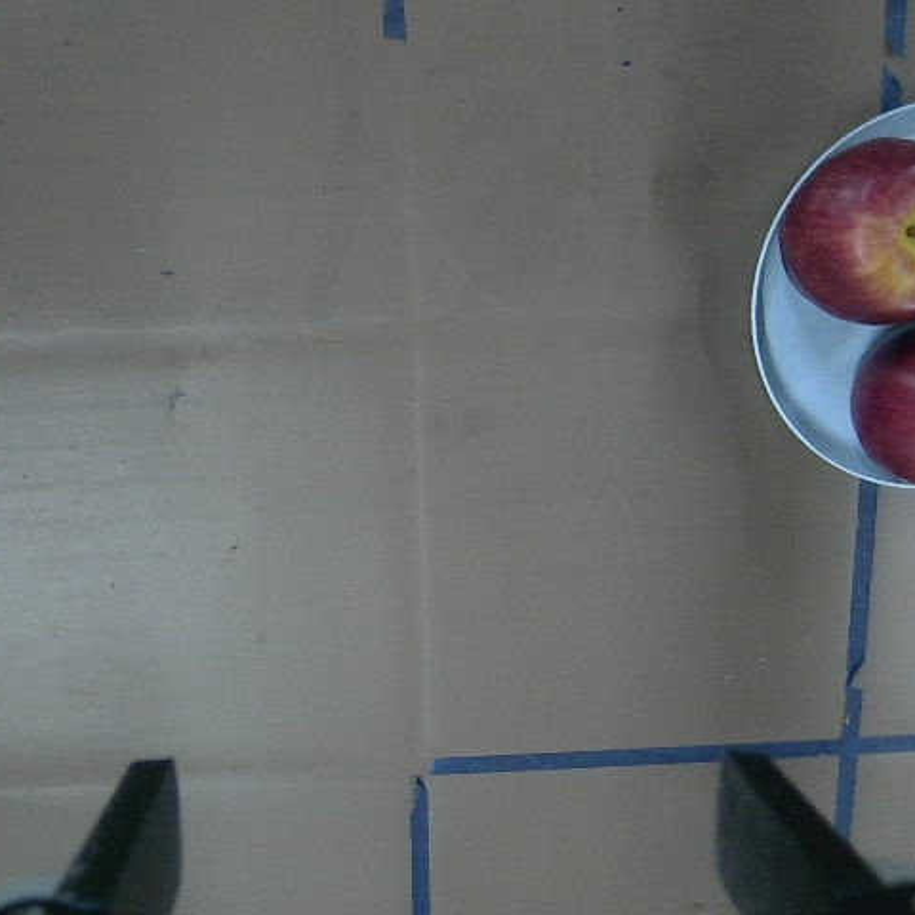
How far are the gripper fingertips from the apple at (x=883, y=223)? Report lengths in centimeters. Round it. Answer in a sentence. Measured at the fingertips, my distance to the apple at (x=883, y=223) is 32cm.
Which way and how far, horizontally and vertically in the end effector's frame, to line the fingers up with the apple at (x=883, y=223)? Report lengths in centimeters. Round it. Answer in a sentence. To line the gripper up with the apple at (x=883, y=223) in its own frame, it should move 19cm right and 13cm up.
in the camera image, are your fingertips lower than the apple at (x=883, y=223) Yes.
